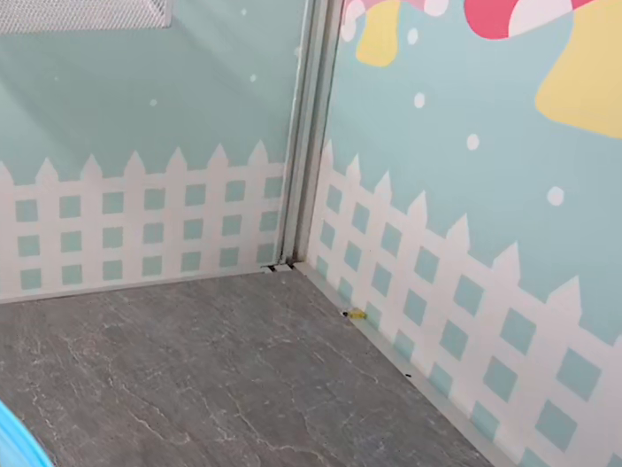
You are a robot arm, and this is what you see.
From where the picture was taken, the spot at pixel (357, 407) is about 25.2 inches away.
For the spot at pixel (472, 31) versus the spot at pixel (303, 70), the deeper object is the spot at pixel (303, 70).
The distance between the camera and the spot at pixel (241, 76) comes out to 32.0 inches.
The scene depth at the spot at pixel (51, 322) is 26.2 inches.
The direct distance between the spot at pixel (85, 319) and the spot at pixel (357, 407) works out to 12.4 inches.
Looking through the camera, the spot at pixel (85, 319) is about 26.9 inches away.
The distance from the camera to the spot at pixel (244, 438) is 22.4 inches.
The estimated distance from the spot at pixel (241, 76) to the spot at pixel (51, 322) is 15.4 inches.
